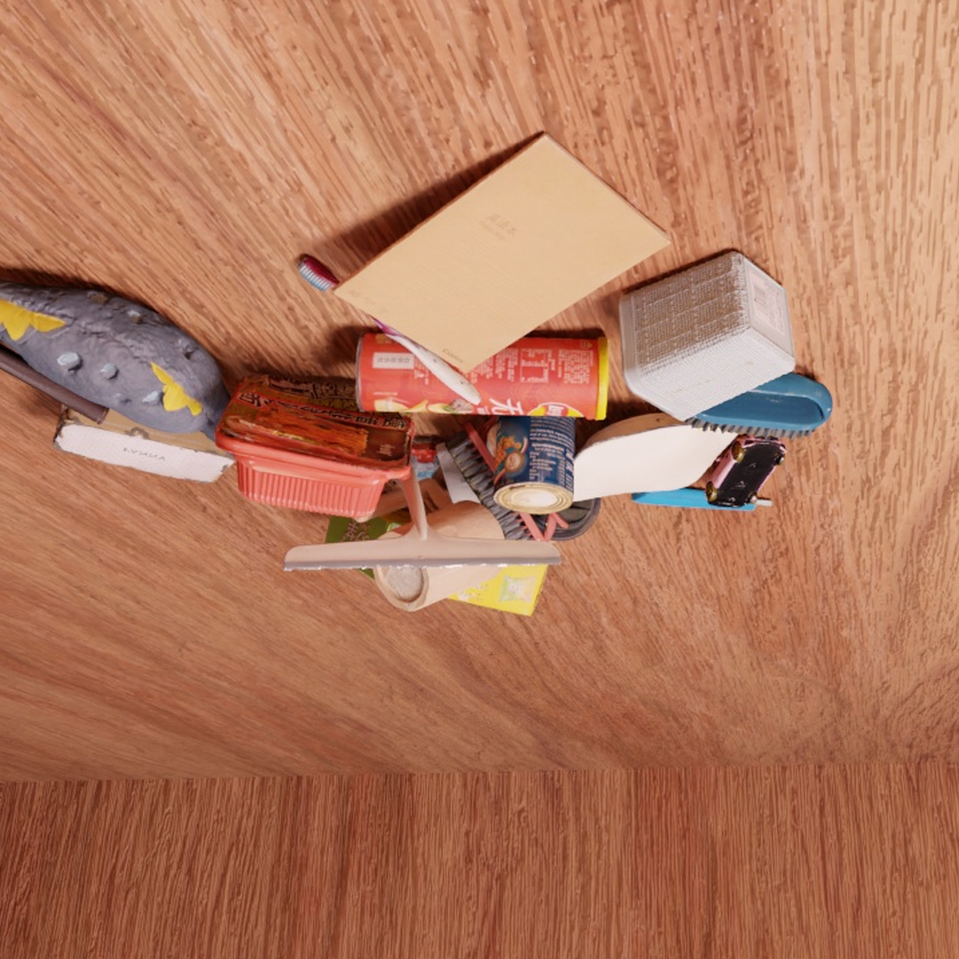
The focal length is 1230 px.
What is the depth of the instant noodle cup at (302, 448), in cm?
107.8
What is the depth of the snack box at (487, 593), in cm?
140.0
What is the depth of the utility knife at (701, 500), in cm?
137.4
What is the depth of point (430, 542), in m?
1.14
